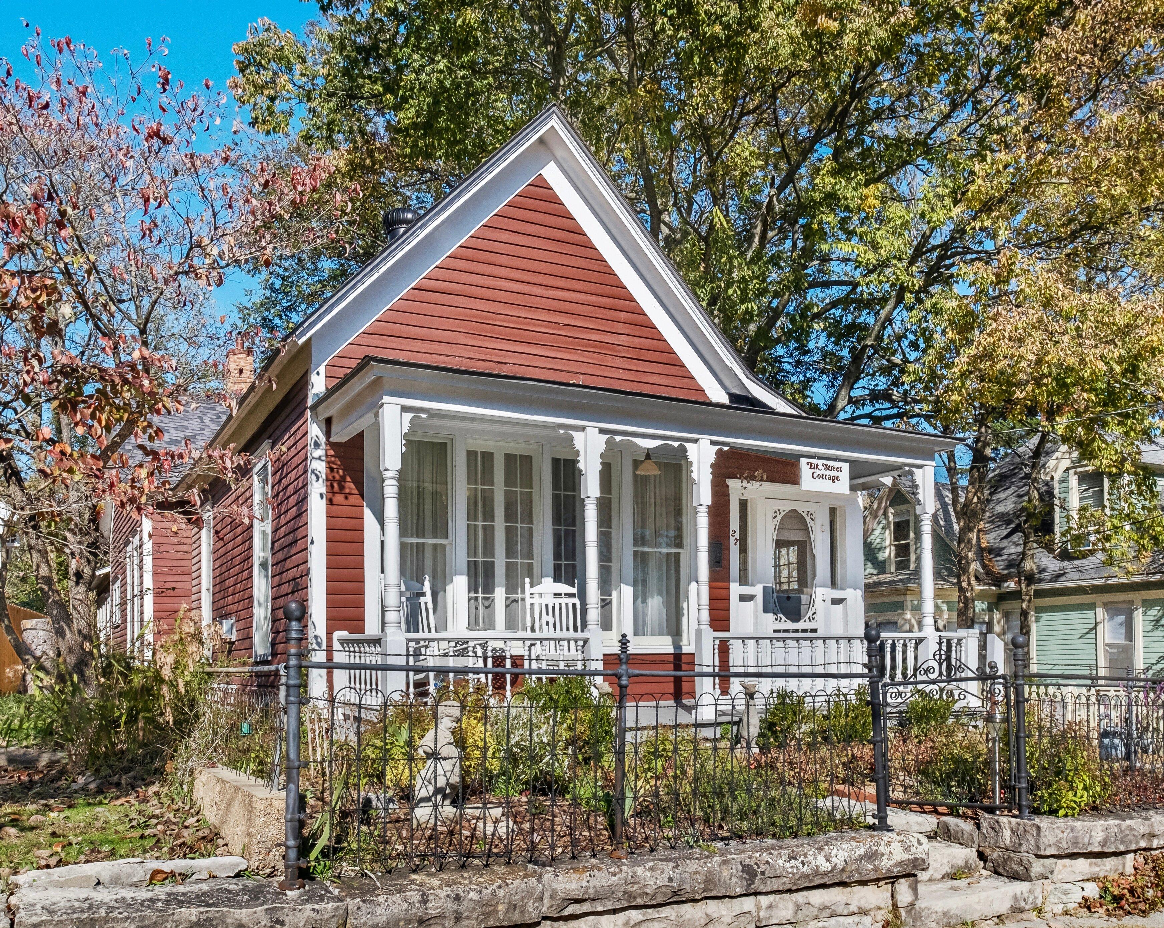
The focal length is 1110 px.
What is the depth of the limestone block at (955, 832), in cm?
792.2
